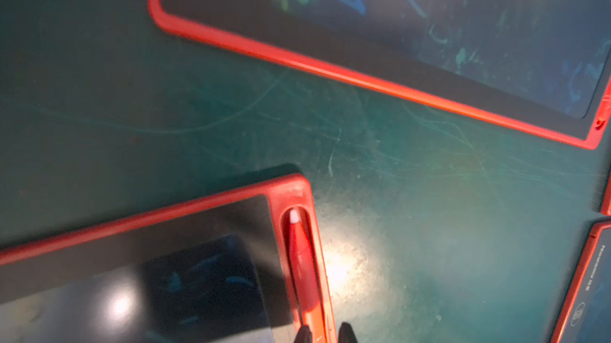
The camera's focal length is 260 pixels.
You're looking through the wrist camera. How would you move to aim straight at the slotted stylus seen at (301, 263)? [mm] I'd say 8 millimetres to the left and 20 millimetres up.
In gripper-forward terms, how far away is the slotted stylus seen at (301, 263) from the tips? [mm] Something like 10 millimetres.
